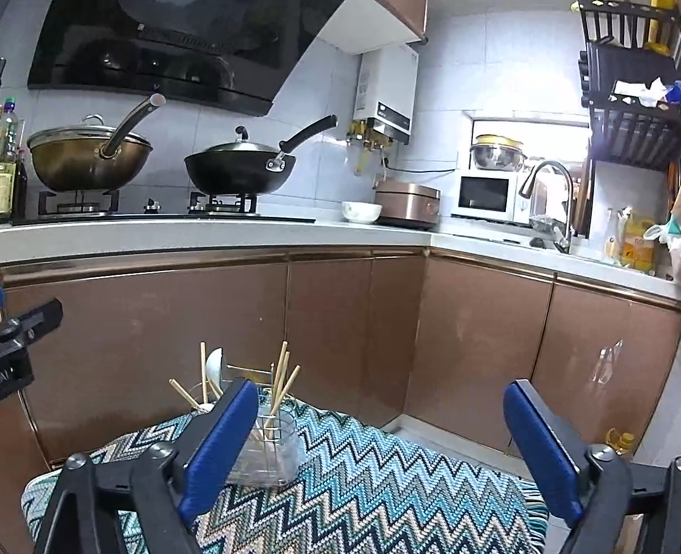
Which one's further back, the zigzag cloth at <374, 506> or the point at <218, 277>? point at <218, 277>
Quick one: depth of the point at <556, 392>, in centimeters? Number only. 84.2
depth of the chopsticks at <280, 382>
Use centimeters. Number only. 43.5
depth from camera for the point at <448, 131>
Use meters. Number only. 1.613
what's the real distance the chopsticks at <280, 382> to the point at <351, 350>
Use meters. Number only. 0.502
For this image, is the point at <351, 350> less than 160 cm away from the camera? yes
